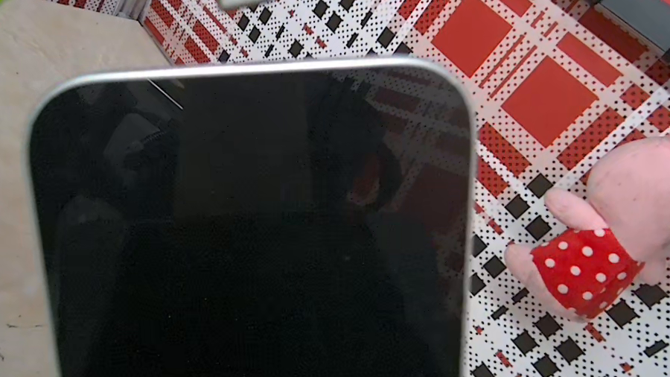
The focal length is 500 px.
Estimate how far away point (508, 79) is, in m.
0.581
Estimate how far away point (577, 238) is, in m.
0.457
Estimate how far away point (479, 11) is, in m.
0.598
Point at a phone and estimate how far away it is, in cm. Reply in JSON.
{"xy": [254, 200], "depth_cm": 8.0}
